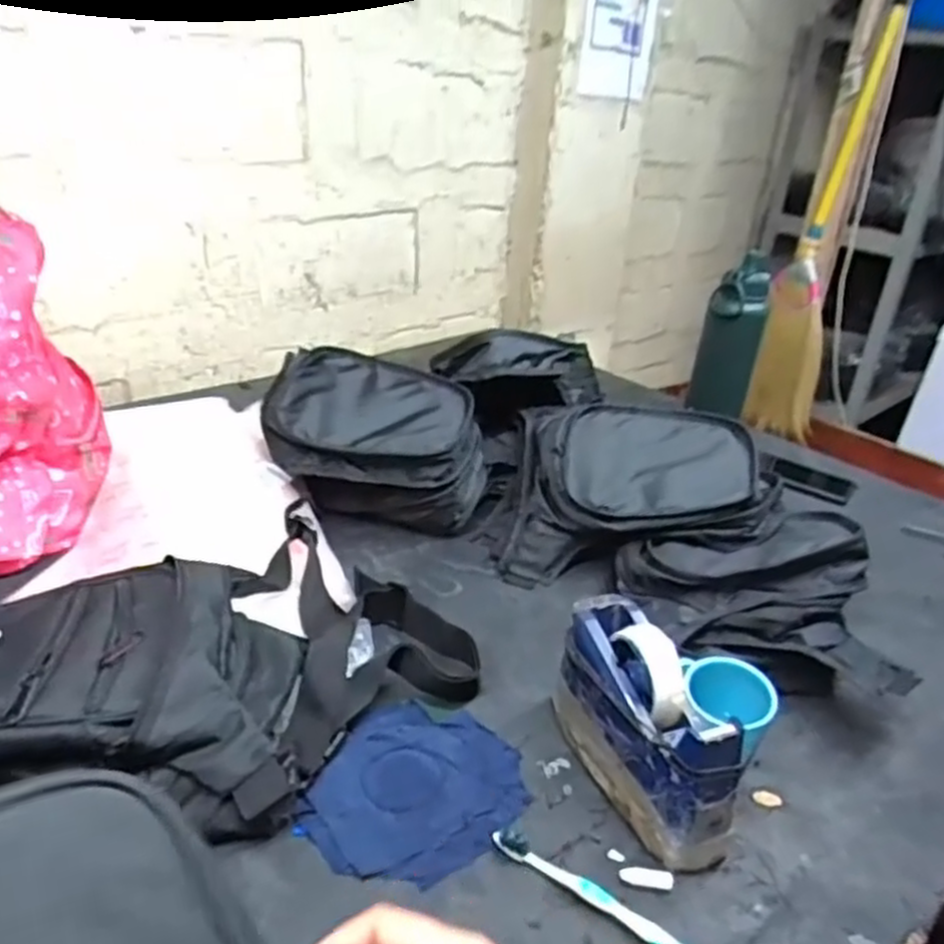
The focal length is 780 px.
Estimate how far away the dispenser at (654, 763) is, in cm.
63.5
